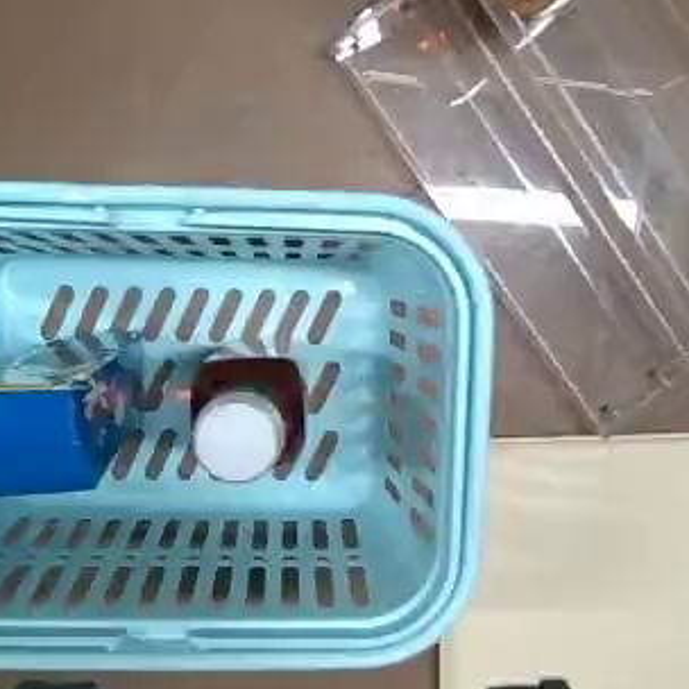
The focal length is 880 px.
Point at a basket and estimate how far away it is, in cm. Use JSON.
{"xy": [332, 563], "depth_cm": 52.1}
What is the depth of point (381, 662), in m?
0.439
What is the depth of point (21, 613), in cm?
44.8
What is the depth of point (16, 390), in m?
0.393
